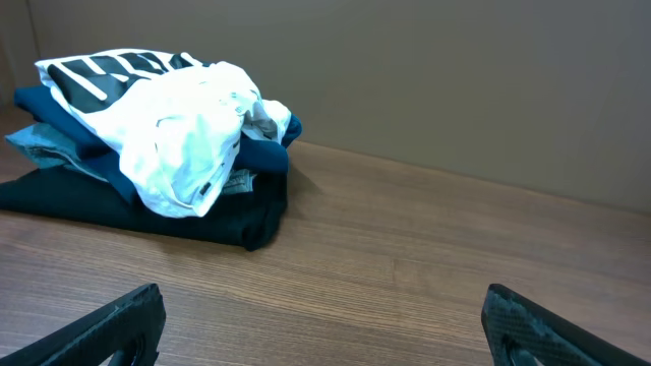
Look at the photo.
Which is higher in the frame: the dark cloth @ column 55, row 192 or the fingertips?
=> The dark cloth @ column 55, row 192
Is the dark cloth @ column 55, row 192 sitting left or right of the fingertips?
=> Left
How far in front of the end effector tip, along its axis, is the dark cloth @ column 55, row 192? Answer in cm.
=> 22.3cm
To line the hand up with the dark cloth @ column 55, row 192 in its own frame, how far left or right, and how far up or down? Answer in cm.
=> 27.6cm to the left and 8.2cm down
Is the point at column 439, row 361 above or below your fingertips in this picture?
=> Below
